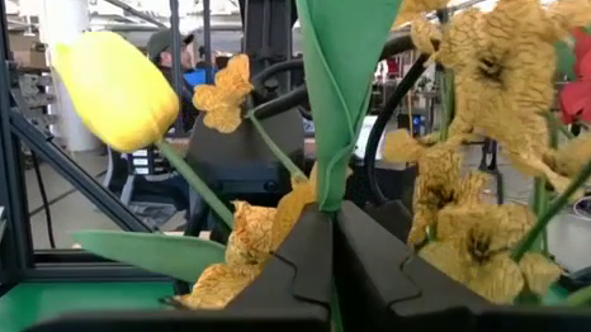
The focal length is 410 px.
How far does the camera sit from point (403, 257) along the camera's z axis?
2.90 inches

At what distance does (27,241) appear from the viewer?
1.831ft

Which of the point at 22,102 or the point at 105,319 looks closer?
the point at 105,319

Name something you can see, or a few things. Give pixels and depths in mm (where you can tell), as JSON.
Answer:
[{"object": "yellow bud", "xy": [117, 88]}, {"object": "green leaf", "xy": [346, 32], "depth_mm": 99}, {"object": "yellow-orange blooms", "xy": [500, 71]}]

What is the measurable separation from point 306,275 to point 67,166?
55.5 centimetres

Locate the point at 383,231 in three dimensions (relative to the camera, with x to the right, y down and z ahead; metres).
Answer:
(0.018, 0.013, 0.086)

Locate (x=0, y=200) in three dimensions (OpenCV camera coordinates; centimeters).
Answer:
(-39.2, 4.6, 53.2)

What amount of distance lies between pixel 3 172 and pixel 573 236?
3619 millimetres

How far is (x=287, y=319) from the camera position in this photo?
3.5cm

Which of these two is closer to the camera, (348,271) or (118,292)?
(348,271)

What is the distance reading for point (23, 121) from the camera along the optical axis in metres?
0.516

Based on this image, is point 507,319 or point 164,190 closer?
point 507,319

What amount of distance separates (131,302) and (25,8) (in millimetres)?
5285

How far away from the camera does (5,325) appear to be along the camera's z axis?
46.0 centimetres

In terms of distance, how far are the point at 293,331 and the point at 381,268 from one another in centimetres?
3.9

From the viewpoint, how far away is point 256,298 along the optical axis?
6.1 centimetres

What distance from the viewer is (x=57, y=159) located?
52.8 cm

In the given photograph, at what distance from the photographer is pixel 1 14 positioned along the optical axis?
50.2cm
